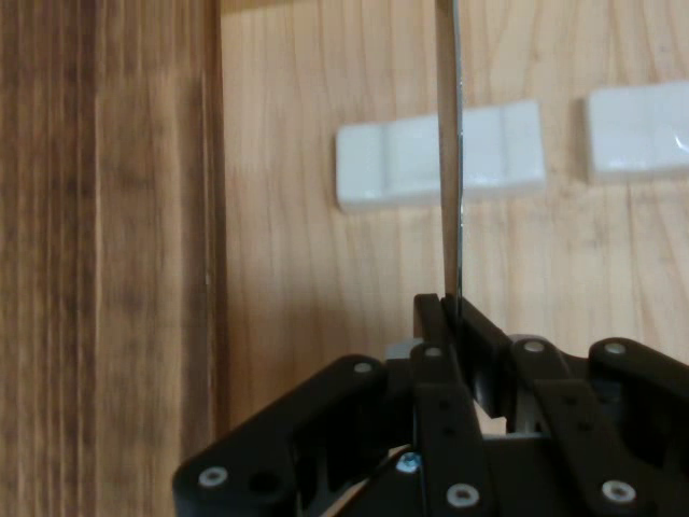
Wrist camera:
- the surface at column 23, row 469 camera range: 10.2 in
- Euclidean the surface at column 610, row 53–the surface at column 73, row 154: 10.2 in
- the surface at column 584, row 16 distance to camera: 13.2 in
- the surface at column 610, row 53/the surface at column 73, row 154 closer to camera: the surface at column 73, row 154
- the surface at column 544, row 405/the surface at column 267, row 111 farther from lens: the surface at column 267, row 111
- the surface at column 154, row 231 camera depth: 10.2 in
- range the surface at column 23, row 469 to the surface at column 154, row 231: 4.2 in
